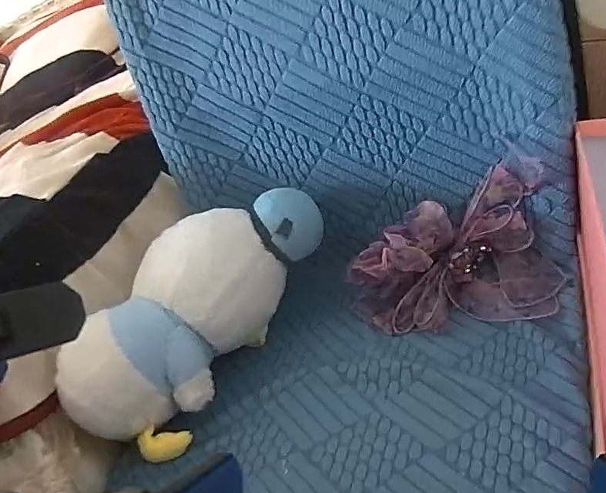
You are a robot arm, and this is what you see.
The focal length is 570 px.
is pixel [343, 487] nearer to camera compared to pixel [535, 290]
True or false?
True.
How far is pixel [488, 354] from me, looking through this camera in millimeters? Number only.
395
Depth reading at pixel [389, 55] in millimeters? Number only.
401
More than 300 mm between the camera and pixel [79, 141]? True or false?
True.
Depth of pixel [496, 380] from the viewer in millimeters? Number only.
368
